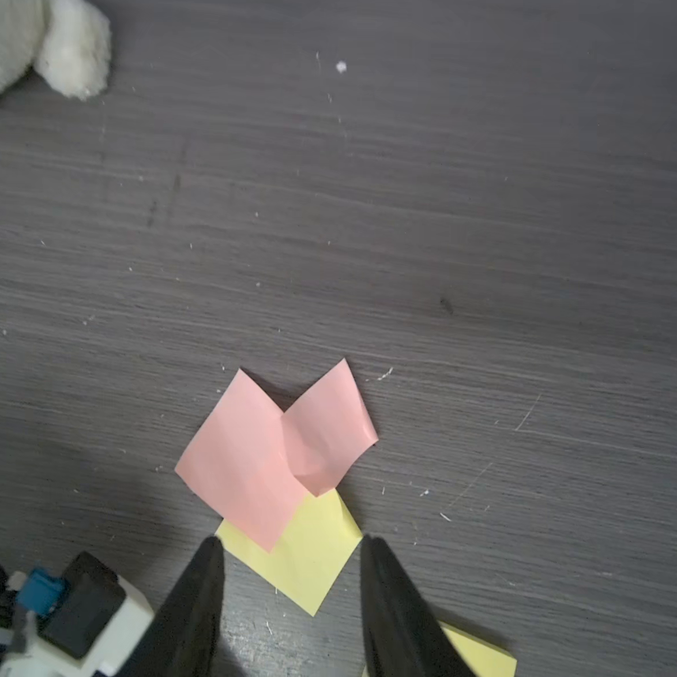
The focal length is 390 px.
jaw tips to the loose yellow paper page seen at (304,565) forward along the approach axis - 0.091 meters.
